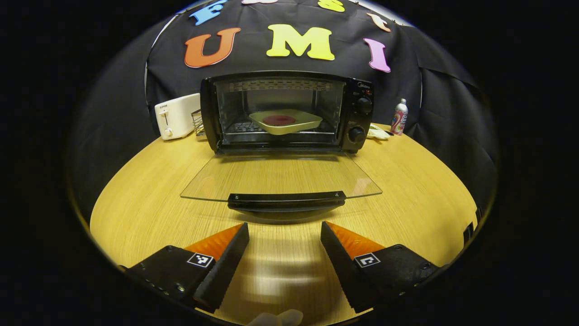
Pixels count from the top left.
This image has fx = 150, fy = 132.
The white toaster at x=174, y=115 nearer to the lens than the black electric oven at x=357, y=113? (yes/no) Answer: No
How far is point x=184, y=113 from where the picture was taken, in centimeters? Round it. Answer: Looks like 35 centimeters.
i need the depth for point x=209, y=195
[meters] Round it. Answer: Point x=209, y=195 sits about 0.20 meters away.
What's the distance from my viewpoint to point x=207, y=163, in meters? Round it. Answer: 0.27 meters.
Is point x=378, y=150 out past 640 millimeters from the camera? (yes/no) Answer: No
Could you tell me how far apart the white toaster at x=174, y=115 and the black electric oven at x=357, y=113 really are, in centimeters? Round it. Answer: About 49 centimeters.
